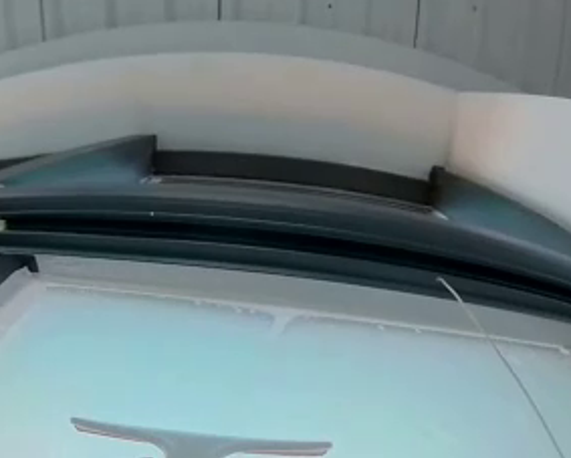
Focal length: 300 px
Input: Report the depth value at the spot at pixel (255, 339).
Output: 25.8 cm
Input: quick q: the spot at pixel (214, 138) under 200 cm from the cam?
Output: Yes
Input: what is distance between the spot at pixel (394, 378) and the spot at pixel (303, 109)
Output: 83.0 cm
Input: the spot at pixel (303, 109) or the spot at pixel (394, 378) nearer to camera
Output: The spot at pixel (394, 378)
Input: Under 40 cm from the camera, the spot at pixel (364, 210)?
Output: Yes
